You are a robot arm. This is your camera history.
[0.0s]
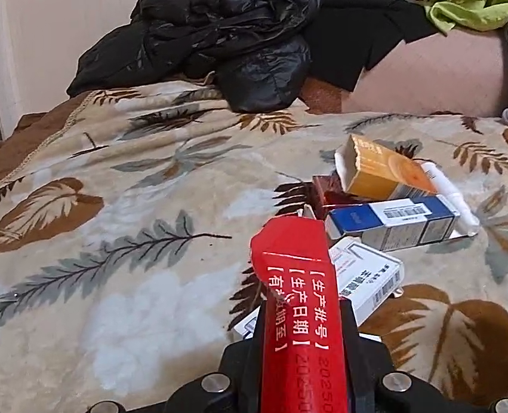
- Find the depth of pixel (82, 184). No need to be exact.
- 402 millimetres.
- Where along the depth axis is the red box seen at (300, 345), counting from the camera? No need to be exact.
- 75 millimetres.
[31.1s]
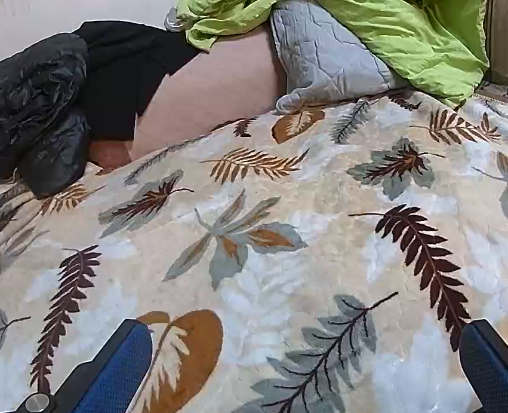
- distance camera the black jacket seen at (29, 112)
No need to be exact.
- 637 millimetres.
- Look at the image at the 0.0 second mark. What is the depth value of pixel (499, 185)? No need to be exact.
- 359 millimetres.
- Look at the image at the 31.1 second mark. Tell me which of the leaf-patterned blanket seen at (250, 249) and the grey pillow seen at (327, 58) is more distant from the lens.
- The grey pillow.
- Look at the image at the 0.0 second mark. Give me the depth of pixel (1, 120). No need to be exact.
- 912 millimetres.
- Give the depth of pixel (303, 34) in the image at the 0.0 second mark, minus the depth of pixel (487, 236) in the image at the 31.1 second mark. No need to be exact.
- 336 millimetres.
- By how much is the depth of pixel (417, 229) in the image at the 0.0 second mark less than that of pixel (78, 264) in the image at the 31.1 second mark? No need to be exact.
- 148 millimetres.
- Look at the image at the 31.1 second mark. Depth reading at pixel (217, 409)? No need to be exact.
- 225 millimetres.
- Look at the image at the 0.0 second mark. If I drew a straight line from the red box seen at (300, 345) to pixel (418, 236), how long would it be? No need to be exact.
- 241 millimetres.
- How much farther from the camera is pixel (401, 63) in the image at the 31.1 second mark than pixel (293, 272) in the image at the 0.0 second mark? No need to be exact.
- 616 millimetres.
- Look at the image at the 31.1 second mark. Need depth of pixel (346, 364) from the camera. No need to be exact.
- 239 millimetres.
